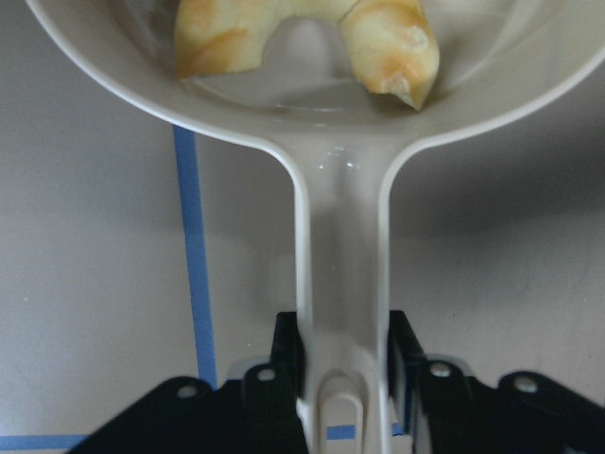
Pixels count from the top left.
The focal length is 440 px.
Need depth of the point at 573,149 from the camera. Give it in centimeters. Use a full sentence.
The point at 573,149 lies at roughly 21.8 centimeters from the camera.

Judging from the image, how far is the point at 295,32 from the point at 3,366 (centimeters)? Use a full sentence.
As the crow flies, the point at 295,32 to the point at 3,366 is 23.0 centimeters.

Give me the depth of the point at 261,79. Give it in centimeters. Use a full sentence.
From where the picture was taken, the point at 261,79 is about 19.5 centimeters away.

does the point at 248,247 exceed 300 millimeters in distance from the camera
No

